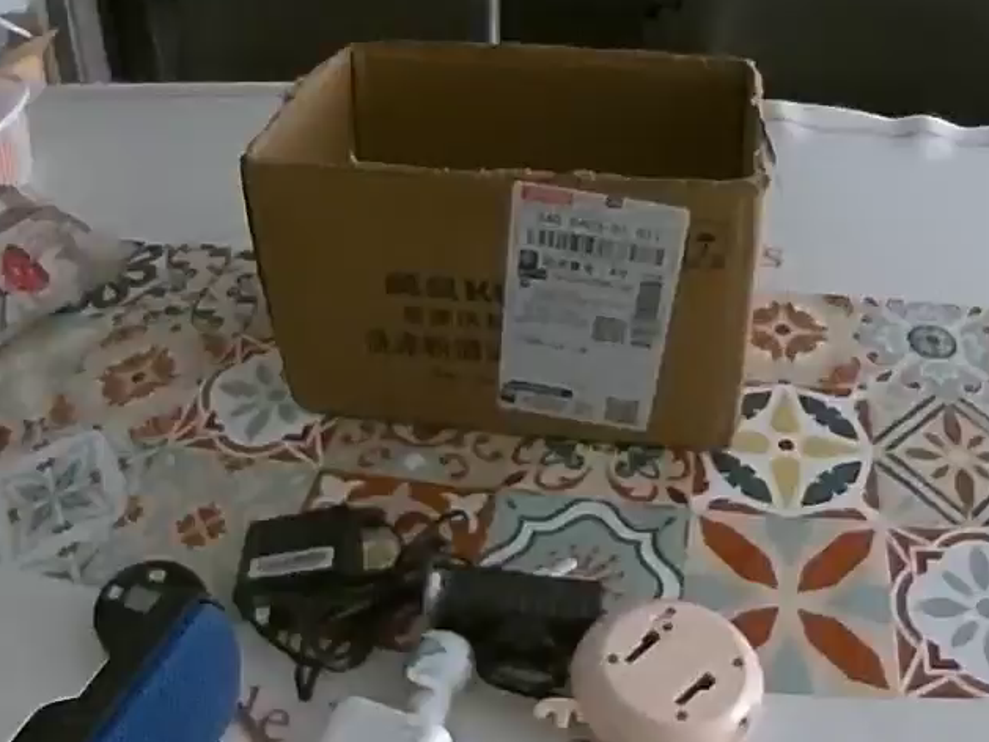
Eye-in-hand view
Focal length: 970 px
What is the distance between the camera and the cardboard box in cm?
roughly 41.1 cm

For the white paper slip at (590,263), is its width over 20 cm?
no

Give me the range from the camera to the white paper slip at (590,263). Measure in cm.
roughly 41.4 cm

